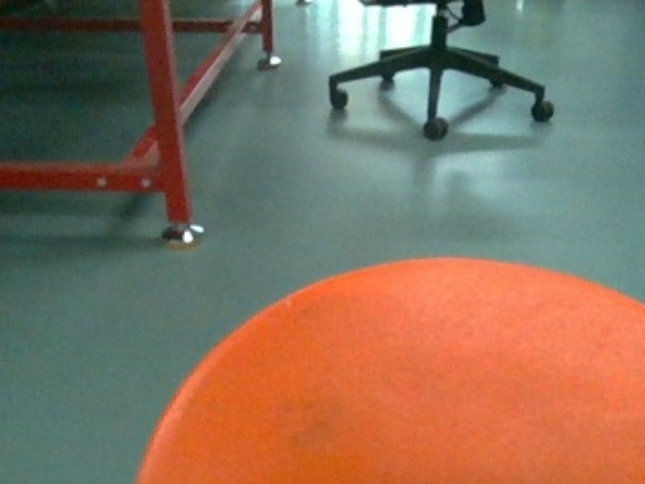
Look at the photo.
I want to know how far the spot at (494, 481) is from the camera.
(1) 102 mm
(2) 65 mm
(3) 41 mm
2
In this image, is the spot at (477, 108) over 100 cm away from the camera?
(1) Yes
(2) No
1
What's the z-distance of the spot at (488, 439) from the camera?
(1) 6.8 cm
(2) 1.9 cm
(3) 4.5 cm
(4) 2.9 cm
1
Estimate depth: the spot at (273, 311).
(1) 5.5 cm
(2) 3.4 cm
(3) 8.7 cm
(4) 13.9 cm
3
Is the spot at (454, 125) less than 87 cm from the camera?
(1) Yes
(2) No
2
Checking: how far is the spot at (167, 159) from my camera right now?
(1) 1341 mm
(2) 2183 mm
1
